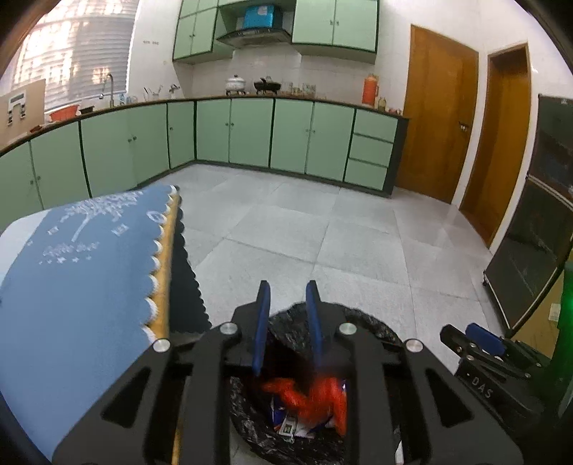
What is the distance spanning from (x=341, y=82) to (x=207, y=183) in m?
1.76

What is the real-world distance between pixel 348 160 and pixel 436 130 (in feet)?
3.97

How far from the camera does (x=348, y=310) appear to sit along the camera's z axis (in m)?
0.43

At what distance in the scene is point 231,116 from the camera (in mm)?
1940

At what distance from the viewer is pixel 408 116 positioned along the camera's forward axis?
1879mm

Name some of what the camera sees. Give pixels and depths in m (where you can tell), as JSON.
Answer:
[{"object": "red plastic bag", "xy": [312, 397], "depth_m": 0.364}, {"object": "blue scallop-edged cloth", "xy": [82, 272]}]

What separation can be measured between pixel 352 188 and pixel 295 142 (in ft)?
2.24

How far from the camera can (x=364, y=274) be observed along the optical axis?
3.280 feet

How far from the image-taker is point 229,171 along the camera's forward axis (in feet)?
7.03

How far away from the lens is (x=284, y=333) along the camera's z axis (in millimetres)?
380

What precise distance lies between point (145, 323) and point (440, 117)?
2.78 m

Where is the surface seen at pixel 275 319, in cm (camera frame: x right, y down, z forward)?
(-2.5, 16.3, 39.9)

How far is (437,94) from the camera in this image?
1.62m

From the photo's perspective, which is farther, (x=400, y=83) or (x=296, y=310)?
(x=400, y=83)

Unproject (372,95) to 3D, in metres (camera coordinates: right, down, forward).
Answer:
(0.765, -1.268, 1.596)

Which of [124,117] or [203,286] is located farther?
[124,117]

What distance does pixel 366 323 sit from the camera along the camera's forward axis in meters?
0.41

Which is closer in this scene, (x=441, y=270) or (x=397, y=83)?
(x=441, y=270)
